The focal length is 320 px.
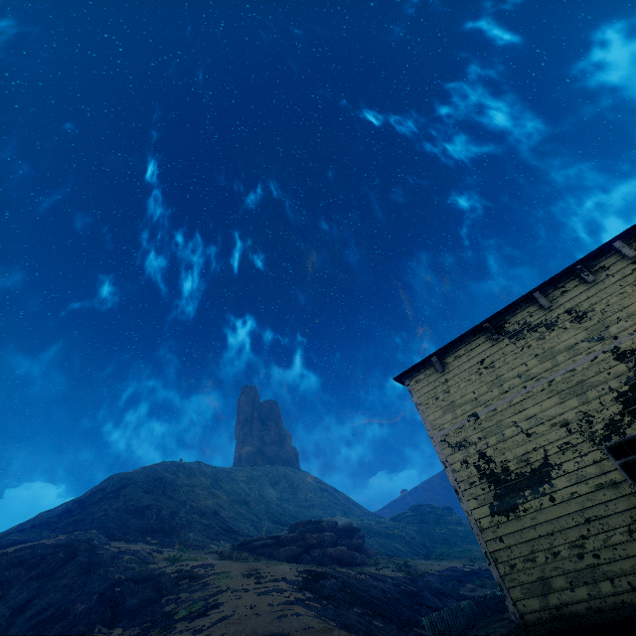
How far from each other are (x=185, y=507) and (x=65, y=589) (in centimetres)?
1793

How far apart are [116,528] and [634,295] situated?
41.6 metres

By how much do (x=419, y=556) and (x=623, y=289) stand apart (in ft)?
158

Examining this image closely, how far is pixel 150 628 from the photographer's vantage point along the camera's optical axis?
15.2 meters

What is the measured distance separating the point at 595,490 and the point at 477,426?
2505mm

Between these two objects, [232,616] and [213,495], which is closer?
[232,616]

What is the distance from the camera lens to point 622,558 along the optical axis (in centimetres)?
590

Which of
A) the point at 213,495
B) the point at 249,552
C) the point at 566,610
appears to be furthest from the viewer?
the point at 213,495

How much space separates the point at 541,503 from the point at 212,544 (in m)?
32.1

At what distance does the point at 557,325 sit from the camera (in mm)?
8086

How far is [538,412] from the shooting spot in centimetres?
765

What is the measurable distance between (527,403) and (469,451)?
1.89 meters

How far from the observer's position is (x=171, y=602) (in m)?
16.9

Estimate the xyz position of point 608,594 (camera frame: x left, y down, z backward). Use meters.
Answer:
(-5.35, 5.09, -5.85)

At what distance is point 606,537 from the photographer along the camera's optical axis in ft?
20.2

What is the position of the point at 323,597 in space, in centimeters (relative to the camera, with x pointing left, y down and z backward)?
(-28, 1445, -1642)

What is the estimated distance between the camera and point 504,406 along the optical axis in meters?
8.19

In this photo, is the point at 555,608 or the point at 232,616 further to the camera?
the point at 232,616

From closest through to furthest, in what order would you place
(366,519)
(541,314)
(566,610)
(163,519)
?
(566,610) < (541,314) < (163,519) < (366,519)

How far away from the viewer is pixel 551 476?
7.04 m

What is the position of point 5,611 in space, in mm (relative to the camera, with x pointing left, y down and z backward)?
(18474, 17358, -18797)

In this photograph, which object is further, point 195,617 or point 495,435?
point 195,617

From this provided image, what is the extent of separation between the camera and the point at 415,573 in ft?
83.2
